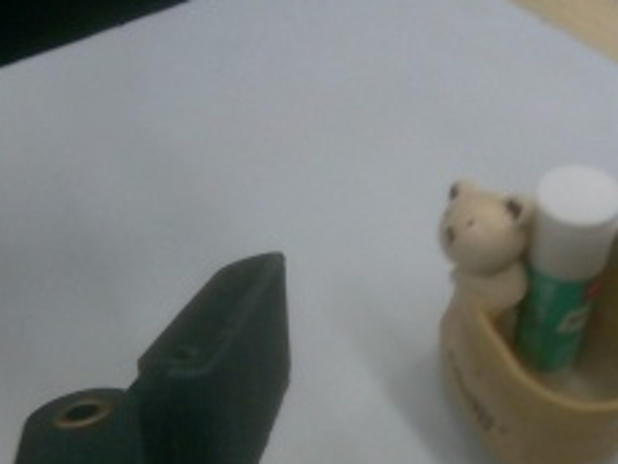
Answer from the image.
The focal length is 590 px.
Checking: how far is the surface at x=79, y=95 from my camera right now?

About 424mm.

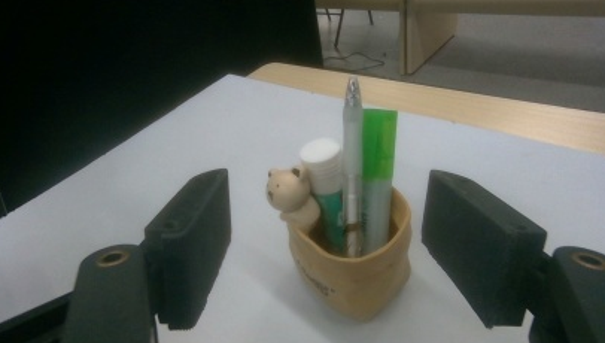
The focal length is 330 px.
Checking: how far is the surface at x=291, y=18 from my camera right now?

About 1158mm.

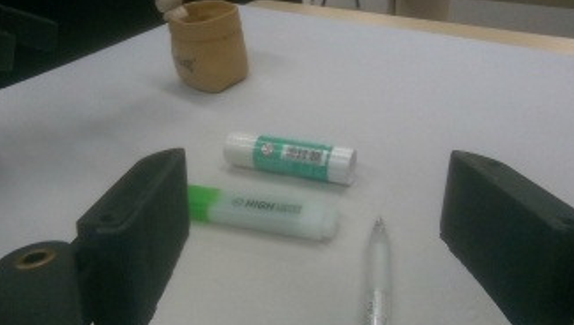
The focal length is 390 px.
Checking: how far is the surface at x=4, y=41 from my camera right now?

About 230mm.

